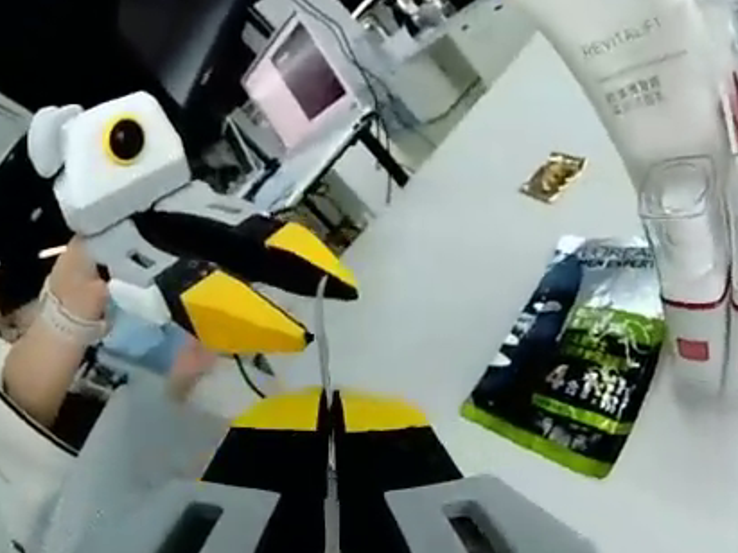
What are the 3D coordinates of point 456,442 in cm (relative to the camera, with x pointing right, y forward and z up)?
(5.8, 22.5, -10.8)

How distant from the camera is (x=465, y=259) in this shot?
36.9 centimetres

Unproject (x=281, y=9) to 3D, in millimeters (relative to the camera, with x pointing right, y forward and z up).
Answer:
(-907, 3278, 2852)

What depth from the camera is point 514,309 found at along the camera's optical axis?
0.903ft

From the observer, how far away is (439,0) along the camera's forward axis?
134.56 inches

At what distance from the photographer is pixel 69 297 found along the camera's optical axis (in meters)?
0.21

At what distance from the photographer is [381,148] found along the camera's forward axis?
849 mm

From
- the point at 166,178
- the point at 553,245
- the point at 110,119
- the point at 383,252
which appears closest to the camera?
the point at 110,119

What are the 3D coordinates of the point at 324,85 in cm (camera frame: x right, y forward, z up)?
(-8.3, 66.2, 36.7)

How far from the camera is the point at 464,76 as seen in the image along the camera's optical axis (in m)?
3.18

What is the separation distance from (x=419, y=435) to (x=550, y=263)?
233mm

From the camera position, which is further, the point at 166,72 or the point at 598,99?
the point at 166,72

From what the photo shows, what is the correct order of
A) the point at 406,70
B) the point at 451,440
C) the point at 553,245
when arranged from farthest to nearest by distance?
the point at 406,70 > the point at 553,245 > the point at 451,440

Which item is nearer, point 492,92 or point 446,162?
point 446,162

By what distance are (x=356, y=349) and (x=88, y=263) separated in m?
0.27

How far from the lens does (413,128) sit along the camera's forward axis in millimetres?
3671

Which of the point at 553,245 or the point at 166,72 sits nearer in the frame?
the point at 553,245

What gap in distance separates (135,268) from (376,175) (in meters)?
2.01

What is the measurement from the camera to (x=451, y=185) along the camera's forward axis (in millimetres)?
513

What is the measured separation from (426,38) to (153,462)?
3665mm

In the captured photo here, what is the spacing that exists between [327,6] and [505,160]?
4264 millimetres

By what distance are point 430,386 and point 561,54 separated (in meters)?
0.24

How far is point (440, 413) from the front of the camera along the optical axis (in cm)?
25.3
